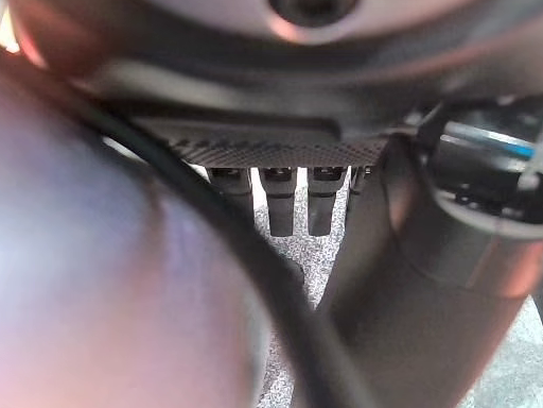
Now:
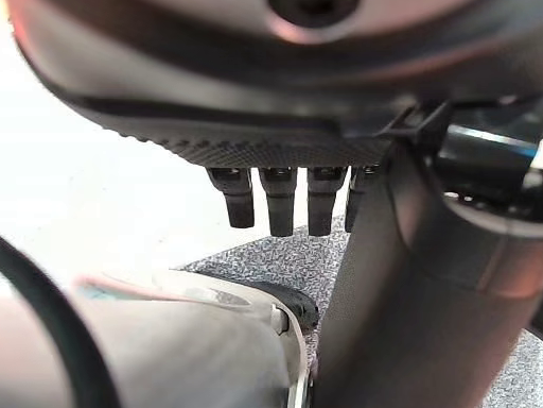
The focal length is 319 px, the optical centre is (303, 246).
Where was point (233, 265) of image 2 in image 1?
hidden
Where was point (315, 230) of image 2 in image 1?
on the gripper
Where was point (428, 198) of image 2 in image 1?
on the gripper
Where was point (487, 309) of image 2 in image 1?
on the gripper
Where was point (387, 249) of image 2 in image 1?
on the gripper
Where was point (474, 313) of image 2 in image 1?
on the gripper
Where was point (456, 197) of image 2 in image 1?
on the gripper
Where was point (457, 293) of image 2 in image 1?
on the gripper
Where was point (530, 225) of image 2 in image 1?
on the gripper
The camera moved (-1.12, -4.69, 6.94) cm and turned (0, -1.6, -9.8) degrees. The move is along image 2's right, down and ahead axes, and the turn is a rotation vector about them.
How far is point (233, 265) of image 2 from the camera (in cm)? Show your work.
Match in image 1: hidden, so can't triangulate
Estimated depth: about 49.5 cm
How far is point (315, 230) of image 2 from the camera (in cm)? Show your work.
Match in image 1: it moves with the camera, so can't triangulate
Estimated depth: about 17.2 cm
